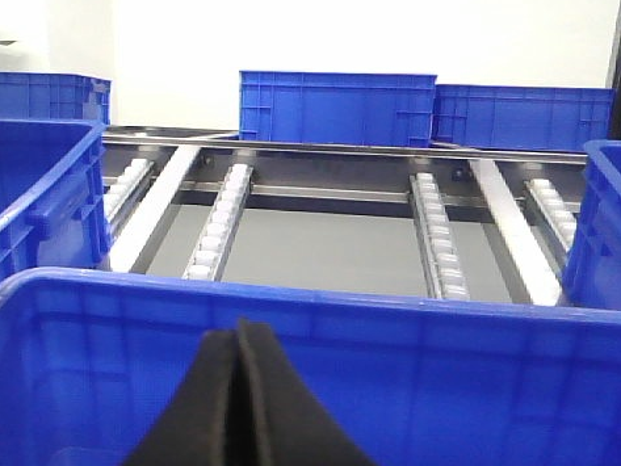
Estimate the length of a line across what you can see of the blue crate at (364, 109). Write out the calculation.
True size ≈ 38.8 cm
Opposite edges: (240, 106), (432, 111)
Apparent size = √((432 - 240)² + (111 - 106)²) = 192 px
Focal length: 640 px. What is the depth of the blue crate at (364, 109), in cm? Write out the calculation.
Distance from the camera = focal length · true size / apparent size = 640 · 38.8 / 192 = 129.3 cm
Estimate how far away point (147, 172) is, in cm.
101.7
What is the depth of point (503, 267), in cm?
77.0
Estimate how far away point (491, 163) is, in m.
0.966
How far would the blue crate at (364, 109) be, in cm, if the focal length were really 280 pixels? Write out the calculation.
Distance from the camera = focal length · true size / apparent size = 280 · 38.8 / 192 = 56.6 cm
